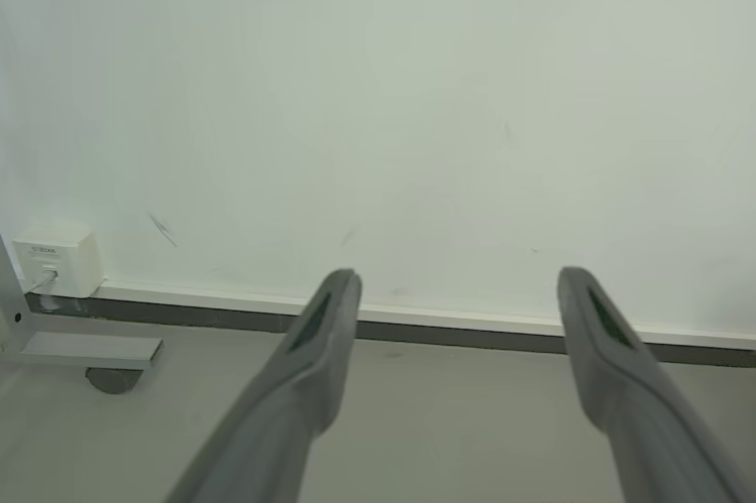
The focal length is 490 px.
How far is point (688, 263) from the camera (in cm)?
76.4
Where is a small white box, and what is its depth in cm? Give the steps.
Location: (58, 244)
Edges: (51, 223), (65, 296)
Apparent size = √((65 − 51)² + (296 − 223)²) = 74 px
Real size ≈ 10.6 cm
Depth = focal length × real size / apparent size = 490 × 10.6 / 74 = 70.2 cm
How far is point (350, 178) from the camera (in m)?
0.674
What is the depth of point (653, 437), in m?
0.069
